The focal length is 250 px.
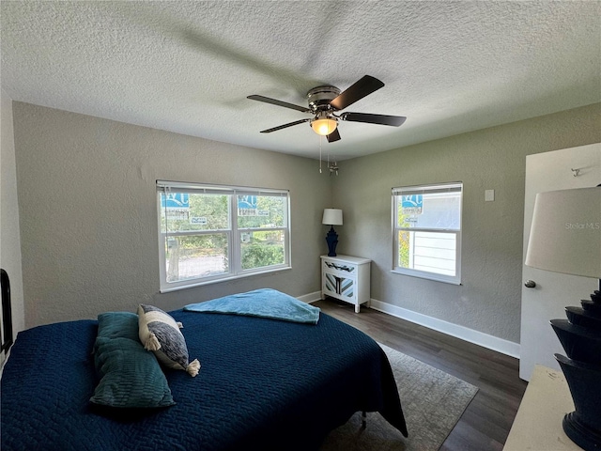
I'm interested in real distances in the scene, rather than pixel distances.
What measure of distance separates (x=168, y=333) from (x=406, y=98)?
2399mm

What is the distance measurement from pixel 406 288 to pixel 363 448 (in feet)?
7.34

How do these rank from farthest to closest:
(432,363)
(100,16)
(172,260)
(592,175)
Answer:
(172,260)
(432,363)
(592,175)
(100,16)

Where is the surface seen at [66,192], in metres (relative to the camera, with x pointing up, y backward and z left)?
(0.30, -2.23, 2.13)

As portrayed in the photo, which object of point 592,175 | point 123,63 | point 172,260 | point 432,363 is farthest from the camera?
point 172,260

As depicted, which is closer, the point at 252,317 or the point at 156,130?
the point at 252,317

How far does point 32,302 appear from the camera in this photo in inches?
83.2

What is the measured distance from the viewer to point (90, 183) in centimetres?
234

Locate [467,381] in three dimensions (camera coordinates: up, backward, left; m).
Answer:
(-1.38, -2.19, -1.48)

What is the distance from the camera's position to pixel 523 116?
92.6 inches

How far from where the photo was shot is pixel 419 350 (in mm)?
2672

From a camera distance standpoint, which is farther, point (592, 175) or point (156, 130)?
point (156, 130)

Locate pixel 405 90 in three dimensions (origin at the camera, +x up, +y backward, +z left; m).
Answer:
(1.03, -1.88, -0.80)

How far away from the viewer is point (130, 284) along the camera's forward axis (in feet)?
8.41

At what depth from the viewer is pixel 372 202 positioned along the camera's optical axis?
3838mm

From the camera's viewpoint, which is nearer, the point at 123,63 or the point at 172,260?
the point at 123,63

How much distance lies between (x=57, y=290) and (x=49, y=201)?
0.80m

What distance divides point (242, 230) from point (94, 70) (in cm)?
222

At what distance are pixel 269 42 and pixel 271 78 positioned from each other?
0.35 m

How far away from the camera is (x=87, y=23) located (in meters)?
1.20

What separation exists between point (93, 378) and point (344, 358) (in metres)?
1.30

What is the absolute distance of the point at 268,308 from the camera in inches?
86.9

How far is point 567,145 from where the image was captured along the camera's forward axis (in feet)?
7.25
